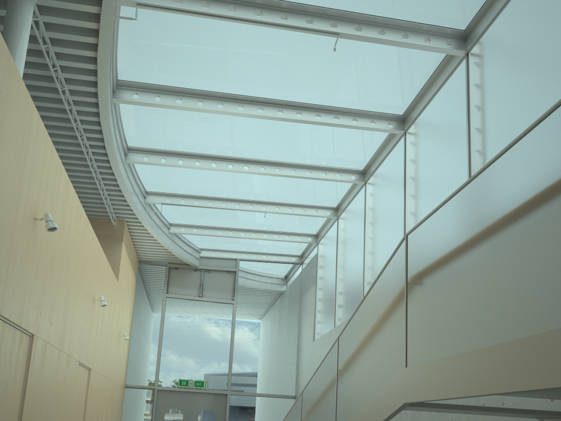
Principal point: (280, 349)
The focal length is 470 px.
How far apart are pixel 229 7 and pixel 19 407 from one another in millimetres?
4982

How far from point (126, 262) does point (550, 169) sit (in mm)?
10166

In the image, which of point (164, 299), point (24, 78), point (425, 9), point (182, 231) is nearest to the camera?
point (425, 9)

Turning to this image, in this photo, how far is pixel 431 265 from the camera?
3.04 meters

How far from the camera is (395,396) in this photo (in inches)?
133

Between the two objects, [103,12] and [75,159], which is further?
[75,159]

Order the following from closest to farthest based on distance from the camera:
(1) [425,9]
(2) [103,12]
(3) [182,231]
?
(2) [103,12]
(1) [425,9]
(3) [182,231]

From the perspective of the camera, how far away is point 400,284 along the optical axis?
3486 millimetres

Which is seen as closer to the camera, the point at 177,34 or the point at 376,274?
the point at 177,34

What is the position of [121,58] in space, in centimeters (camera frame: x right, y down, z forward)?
(-209, -383, 612)

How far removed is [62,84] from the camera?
5896 mm

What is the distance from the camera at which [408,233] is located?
135 inches

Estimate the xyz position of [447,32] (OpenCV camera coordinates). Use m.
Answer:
(2.06, -3.92, 5.75)

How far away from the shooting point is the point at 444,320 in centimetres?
283

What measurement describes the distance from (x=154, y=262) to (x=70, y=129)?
6362mm

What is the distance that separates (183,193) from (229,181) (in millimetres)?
1164

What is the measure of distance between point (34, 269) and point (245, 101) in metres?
4.13

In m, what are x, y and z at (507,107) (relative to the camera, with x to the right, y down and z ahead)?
(2.41, -2.57, 4.95)

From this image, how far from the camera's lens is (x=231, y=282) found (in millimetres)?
13633

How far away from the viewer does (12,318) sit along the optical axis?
171 inches

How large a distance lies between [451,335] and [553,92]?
316cm

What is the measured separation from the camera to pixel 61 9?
16.1 feet
